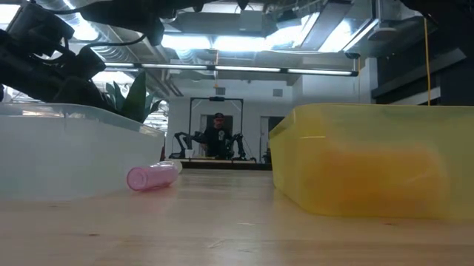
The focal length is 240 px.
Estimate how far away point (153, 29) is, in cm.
37.6
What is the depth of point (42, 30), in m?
0.37
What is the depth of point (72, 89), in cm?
33.1
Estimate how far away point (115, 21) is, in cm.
29.7
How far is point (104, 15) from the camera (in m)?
0.29
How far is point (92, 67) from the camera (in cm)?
40.2
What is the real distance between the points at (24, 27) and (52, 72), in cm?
7.1
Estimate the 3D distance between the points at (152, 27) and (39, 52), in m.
0.19
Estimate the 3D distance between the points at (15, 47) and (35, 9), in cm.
7.0
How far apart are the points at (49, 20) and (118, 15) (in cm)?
16.0
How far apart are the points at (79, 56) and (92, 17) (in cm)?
13.8
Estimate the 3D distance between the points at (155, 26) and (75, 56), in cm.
14.6
